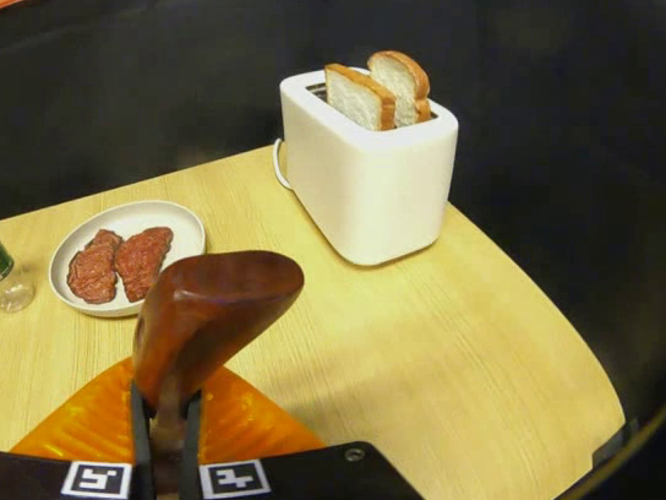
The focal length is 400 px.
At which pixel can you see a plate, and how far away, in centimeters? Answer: (172, 217), 47.3 cm
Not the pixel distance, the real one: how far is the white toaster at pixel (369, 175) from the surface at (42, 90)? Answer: ~53.2 cm.
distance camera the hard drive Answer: I can't spot any hard drive.
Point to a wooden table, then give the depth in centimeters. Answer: (429, 346), 34.6 cm
